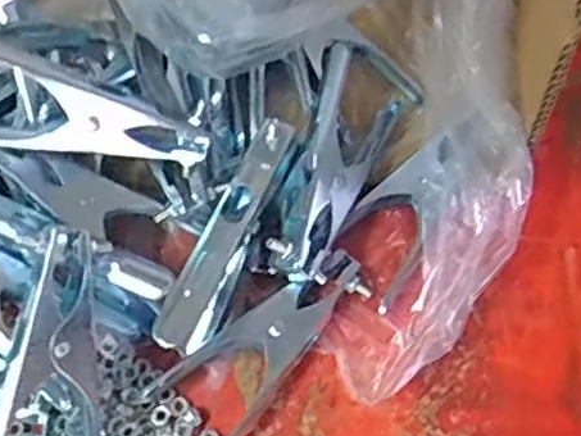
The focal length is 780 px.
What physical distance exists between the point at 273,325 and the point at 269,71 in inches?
6.81

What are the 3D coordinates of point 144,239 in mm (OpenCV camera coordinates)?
(-85, 13, 476)

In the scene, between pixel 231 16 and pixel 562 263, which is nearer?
pixel 231 16

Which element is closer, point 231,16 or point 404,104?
point 231,16

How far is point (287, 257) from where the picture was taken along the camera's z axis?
42.2cm

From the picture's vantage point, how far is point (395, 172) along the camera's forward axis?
1.537ft

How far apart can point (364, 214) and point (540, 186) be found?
0.110 meters

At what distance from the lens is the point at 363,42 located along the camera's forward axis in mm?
499

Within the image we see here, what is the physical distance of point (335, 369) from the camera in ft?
1.427

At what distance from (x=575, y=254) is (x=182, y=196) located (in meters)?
0.233

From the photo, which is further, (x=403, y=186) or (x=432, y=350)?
(x=403, y=186)

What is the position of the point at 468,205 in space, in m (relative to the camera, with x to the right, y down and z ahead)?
(0.099, -0.007, 0.424)

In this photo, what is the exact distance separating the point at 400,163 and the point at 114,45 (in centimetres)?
18.1

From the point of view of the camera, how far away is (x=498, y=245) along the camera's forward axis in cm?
42.4

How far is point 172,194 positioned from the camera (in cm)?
44.3

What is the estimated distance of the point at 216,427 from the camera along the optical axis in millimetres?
436

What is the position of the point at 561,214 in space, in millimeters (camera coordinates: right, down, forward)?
(166, -2, 463)

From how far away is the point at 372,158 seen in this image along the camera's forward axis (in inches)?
18.75

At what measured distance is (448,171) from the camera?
443 millimetres

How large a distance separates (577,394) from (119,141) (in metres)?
0.286

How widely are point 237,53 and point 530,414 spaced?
0.252 meters
